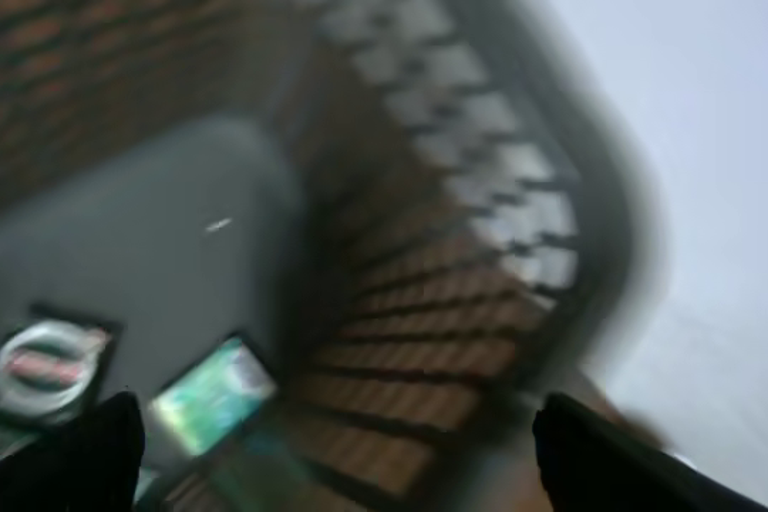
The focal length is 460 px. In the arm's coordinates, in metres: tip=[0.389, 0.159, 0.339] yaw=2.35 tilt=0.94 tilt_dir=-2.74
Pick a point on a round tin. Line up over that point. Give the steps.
Round tin: at (46, 366)
Where the gripper would land: (153, 437)
Offset right in the picture ≈ -0.081 m
Offset up in the picture ≈ 0.046 m
Picture right, in the arm's axes = (cos(yaw), sin(yaw)) = (cos(2.35), sin(2.35)) = (-0.703, 0.711)
Picture up, in the arm's axes = (-sin(yaw), cos(yaw)) = (-0.711, -0.703)
Move = offset right · picture right + offset up · picture up = -0.081 · (-0.703, 0.711) + 0.046 · (-0.711, -0.703) = (0.024, -0.090) m
Goal = tip + move = (0.389, 0.159) + (0.024, -0.090) = (0.413, 0.069) m
Distance to move = √(0.024² + (-0.090)²) = 0.093 m
Already lined up (within 0.02 m)? 0.093 ≥ 0.02, so no
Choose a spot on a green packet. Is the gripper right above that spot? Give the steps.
Green packet: at (215, 394)
Where the gripper would land: (153, 437)
Offset right in the picture ≈ 0.042 m
Offset up in the picture ≈ 0.033 m
Picture right, in the arm's axes = (cos(yaw), sin(yaw)) = (cos(2.35), sin(2.35)) = (-0.703, 0.711)
Picture up, in the arm's axes = (-sin(yaw), cos(yaw)) = (-0.711, -0.703)
Move = offset right · picture right + offset up · picture up = 0.042 · (-0.703, 0.711) + 0.033 · (-0.711, -0.703) = (-0.053, 0.007) m
Goal = tip + move = (0.389, 0.159) + (-0.053, 0.007) = (0.336, 0.166) m
Distance to move = √((-0.053)² + 0.007²) = 0.053 m
Lined up (within 0.02 m)? 0.053 ≥ 0.02, so no
